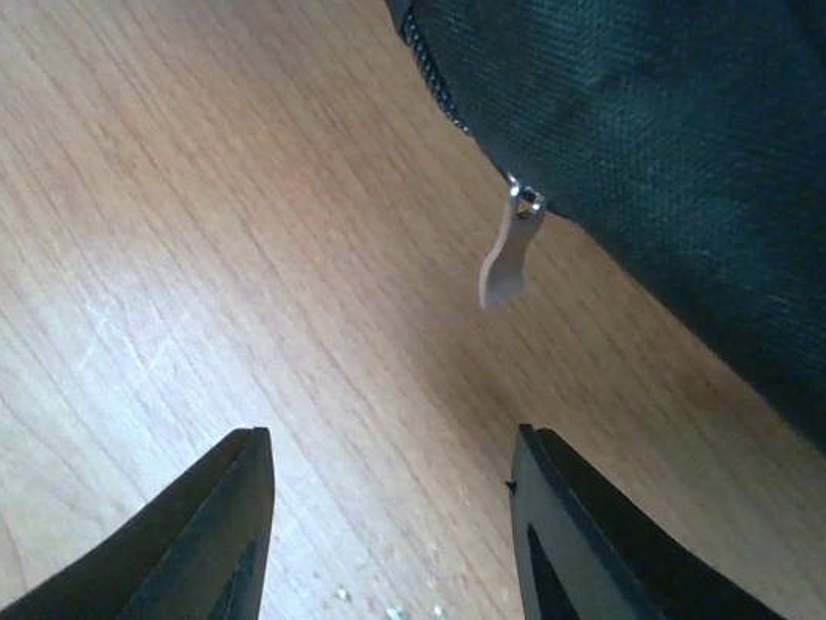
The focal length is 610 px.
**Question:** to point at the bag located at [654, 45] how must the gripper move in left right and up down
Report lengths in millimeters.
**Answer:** 25mm right, then 64mm up

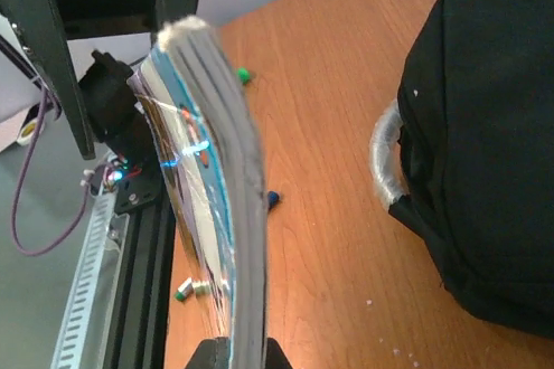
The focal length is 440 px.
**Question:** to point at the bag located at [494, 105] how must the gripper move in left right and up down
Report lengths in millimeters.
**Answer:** 172mm right, then 7mm up

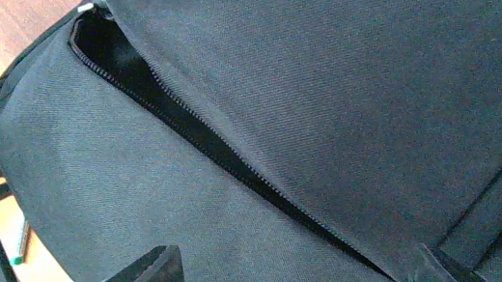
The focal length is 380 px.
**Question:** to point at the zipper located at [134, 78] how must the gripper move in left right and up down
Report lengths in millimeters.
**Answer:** 73mm left, then 21mm up

